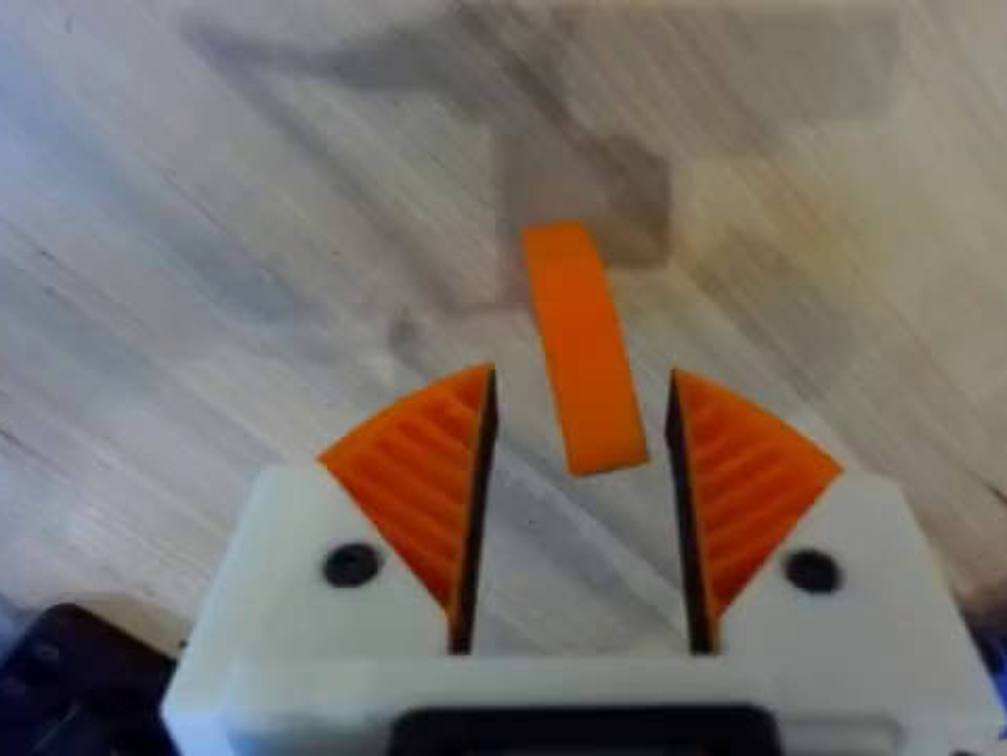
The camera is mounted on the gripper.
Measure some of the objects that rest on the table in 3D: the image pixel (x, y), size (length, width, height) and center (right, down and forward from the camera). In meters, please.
- orange rectangular block: [577, 318]; [0.042, 0.019, 0.089]; [0.019, -0.016, 0.213] m

